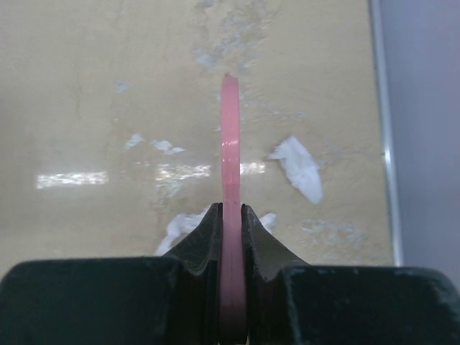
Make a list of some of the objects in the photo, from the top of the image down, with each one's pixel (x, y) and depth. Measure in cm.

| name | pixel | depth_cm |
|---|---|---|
| crumpled white tissue | [299, 165] | 35.8 |
| crumpled white tissue | [184, 223] | 35.2 |

